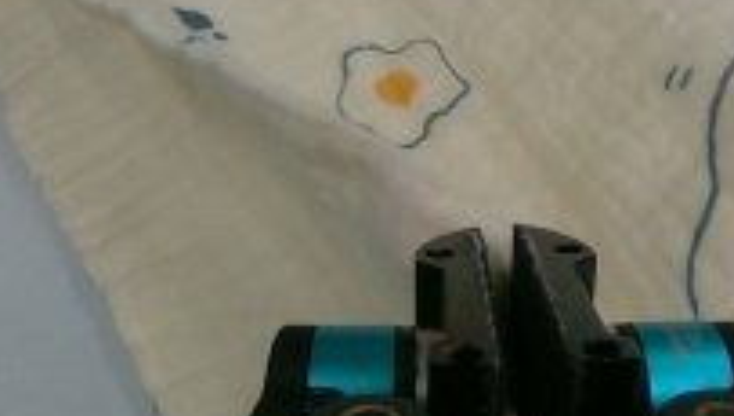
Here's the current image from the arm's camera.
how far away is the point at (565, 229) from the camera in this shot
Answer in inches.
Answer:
5.8 inches
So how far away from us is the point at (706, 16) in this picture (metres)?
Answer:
0.167 metres
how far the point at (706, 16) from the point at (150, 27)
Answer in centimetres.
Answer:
12.5 centimetres
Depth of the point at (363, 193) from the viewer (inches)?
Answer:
5.8 inches
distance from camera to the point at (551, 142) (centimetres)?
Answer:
15.8 centimetres
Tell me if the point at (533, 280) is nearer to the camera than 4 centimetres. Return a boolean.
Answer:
false
